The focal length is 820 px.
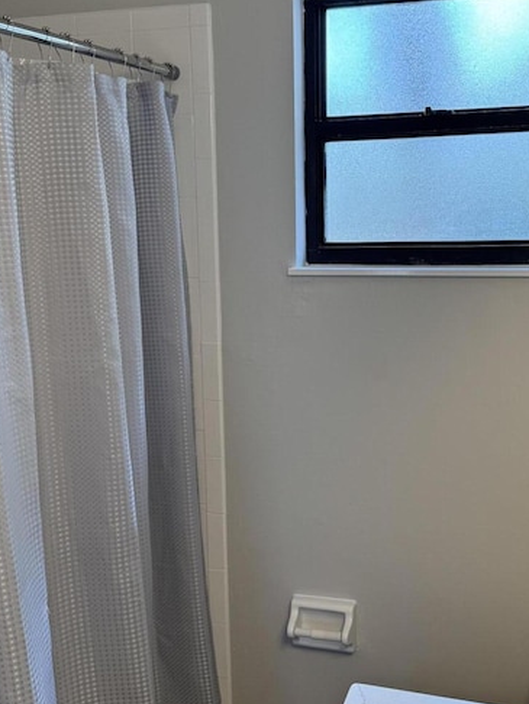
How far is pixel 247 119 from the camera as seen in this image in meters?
2.05

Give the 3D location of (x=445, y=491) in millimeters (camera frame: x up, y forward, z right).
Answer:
(-348, 2038, 453)

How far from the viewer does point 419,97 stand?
78.4 inches

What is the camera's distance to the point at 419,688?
2150mm

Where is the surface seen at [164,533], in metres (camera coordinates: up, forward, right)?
(-0.46, 2.11, -0.26)

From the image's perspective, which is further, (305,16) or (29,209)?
(305,16)

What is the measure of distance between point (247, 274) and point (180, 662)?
3.35 ft

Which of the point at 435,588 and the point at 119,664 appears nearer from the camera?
the point at 119,664

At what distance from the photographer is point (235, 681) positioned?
233cm

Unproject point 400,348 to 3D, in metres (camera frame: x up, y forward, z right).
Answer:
(0.01, 2.01, 0.34)

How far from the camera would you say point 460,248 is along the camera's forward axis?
199cm

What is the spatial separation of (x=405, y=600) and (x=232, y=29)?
4.97ft

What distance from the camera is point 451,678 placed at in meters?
2.11

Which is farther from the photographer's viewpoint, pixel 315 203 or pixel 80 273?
pixel 315 203

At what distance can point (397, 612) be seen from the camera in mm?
2128

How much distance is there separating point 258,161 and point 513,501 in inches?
41.5

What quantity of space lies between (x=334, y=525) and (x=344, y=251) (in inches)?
28.2

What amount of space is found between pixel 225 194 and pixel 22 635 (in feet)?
3.86

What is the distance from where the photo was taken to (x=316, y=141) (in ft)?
6.78

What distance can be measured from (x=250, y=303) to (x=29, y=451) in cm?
81

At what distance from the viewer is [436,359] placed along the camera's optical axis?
1988mm
